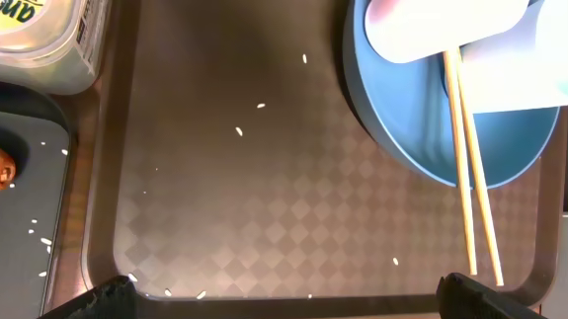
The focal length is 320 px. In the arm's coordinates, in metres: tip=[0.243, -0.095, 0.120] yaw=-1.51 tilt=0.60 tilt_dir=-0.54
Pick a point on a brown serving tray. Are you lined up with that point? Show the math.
Brown serving tray: at (257, 208)
Going straight down, the gripper lands at: (214, 233)
Gap right in the picture ≈ 0.029 m
Gap up in the picture ≈ 0.017 m
Picture right, in the arm's axes = (cos(yaw), sin(yaw)) = (cos(-1.51), sin(-1.51)) = (0.061, -0.998)
Picture up, in the arm's axes = (-sin(yaw), cos(yaw)) = (0.998, 0.061)
Move = gap right × picture right + gap up × picture up = 0.029 × (0.061, -0.998) + 0.017 × (0.998, 0.061) = (0.019, -0.028) m
New position = tip + move = (0.243, -0.095) + (0.019, -0.028) = (0.262, -0.123) m
Length of the move = √(0.019² + (-0.028)²) = 0.034 m
Lined up (within 0.02 m)? 0.034 ≥ 0.02, so no
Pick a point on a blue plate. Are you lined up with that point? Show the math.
Blue plate: at (397, 90)
Going straight down, the gripper lands at: (214, 233)
Gap right in the picture ≈ 0.146 m
Gap up in the picture ≈ 0.113 m
Picture right, in the arm's axes = (cos(yaw), sin(yaw)) = (cos(-1.51), sin(-1.51)) = (0.061, -0.998)
Picture up, in the arm's axes = (-sin(yaw), cos(yaw)) = (0.998, 0.061)
Move = gap right × picture right + gap up × picture up = 0.146 × (0.061, -0.998) + 0.113 × (0.998, 0.061) = (0.122, -0.139) m
New position = tip + move = (0.243, -0.095) + (0.122, -0.139) = (0.365, -0.234) m
Length of the move = √(0.122² + (-0.139)²) = 0.185 m
Lined up (within 0.02 m)? 0.185 ≥ 0.02, so no
